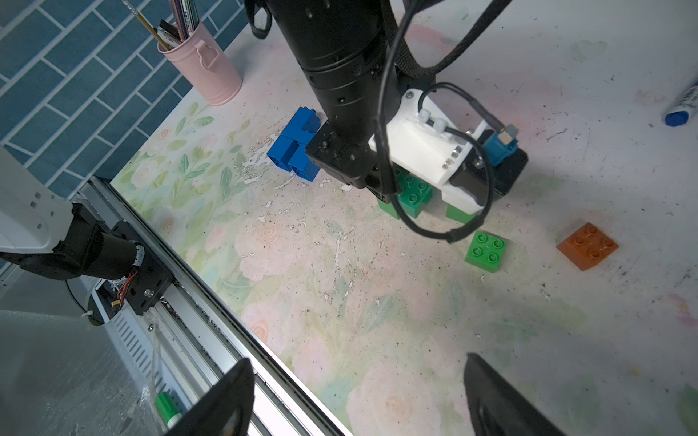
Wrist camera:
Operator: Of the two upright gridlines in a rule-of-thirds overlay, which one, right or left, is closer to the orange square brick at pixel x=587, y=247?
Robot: right
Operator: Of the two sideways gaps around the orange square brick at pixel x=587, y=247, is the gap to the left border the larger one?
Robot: yes
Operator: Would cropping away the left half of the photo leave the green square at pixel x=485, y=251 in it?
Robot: yes
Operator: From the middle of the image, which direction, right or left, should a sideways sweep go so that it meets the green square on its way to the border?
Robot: right
